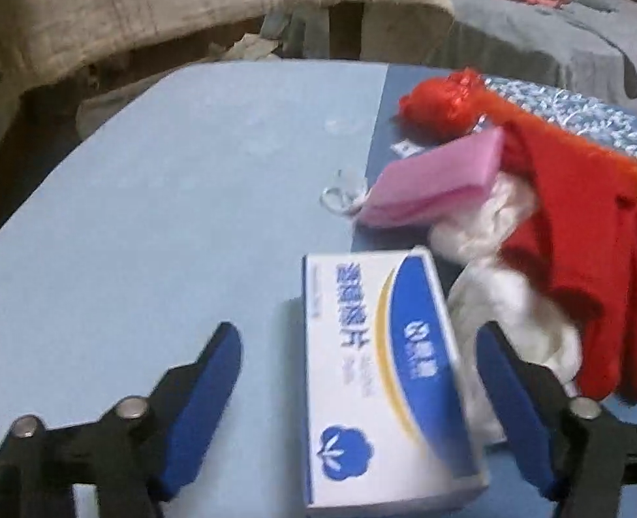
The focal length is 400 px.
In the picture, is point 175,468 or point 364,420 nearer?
point 175,468

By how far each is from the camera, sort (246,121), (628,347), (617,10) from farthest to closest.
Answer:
(617,10)
(246,121)
(628,347)

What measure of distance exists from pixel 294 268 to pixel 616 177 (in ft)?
0.56

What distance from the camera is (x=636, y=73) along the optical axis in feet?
2.52

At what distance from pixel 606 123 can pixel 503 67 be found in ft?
1.86

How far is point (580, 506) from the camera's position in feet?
0.15

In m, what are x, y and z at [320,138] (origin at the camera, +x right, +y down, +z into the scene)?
(0.000, -0.091, 0.295)

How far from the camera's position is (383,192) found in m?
0.20

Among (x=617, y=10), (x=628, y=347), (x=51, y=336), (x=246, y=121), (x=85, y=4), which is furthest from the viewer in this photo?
(x=617, y=10)

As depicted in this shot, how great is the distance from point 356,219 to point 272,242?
0.05m

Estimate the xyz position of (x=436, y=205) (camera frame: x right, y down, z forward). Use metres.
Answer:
(0.052, -0.024, 0.172)

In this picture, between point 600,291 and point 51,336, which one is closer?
point 600,291

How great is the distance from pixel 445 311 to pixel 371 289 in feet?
0.10

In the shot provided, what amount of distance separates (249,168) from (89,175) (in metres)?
0.14

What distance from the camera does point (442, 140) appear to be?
0.28 meters

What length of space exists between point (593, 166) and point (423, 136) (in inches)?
6.13

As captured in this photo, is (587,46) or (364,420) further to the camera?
(587,46)

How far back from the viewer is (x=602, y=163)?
154 millimetres

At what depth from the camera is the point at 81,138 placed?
1433mm

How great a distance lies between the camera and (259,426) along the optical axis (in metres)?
0.15

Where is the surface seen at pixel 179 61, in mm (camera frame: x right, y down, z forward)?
(-774, -1033, 1878)

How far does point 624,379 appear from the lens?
0.457 ft

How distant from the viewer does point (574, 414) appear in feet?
0.22
